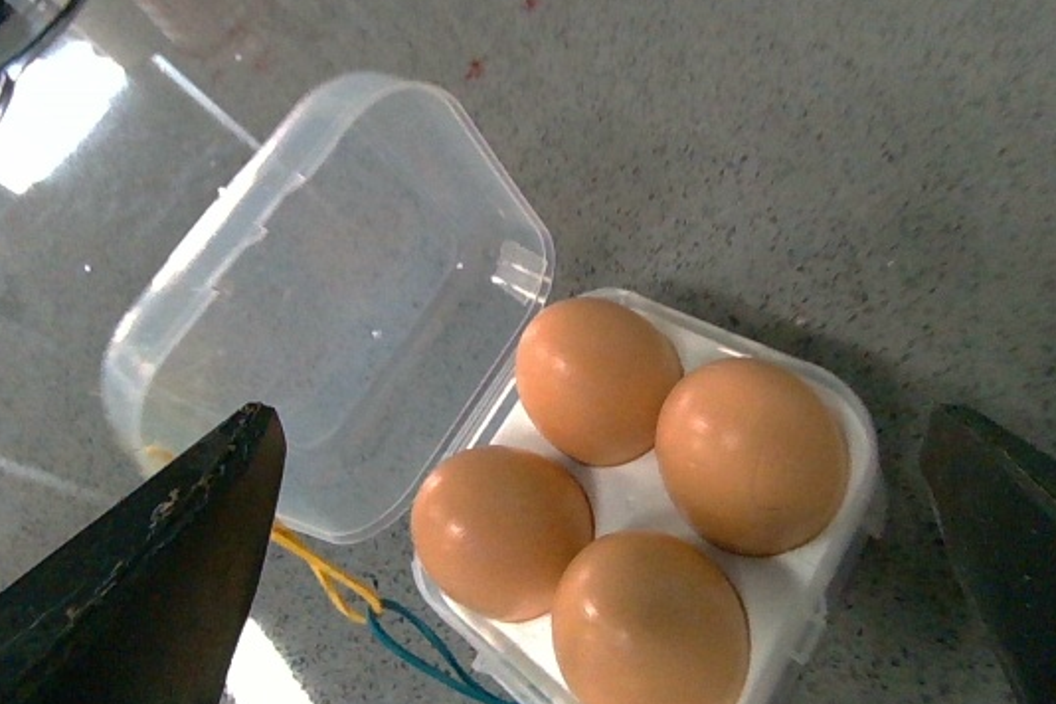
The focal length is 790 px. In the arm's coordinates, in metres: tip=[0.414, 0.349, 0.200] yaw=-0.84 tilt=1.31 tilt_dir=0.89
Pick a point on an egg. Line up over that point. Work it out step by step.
Egg: pixel (501, 517)
Where the gripper would land: (787, 631)
Offset right in the picture ≈ -0.057 m
Offset up in the picture ≈ 0.028 m
Picture right, in the arm's axes = (cos(yaw), sin(yaw)) = (cos(-0.84), sin(-0.84)) = (0.667, -0.745)
Picture up, in the arm's axes = (-sin(yaw), cos(yaw)) = (0.745, 0.667)
Move = offset right × picture right + offset up × picture up = -0.057 × (0.667, -0.745) + 0.028 × (0.745, 0.667) = (-0.017, 0.061) m
Target = tip + move = (0.414, 0.349) + (-0.017, 0.061) = (0.397, 0.410) m
Distance to move = √((-0.017)² + 0.061²) = 0.063 m
Lined up to begin with (within 0.02 m)? 0.063 ≥ 0.02, so no
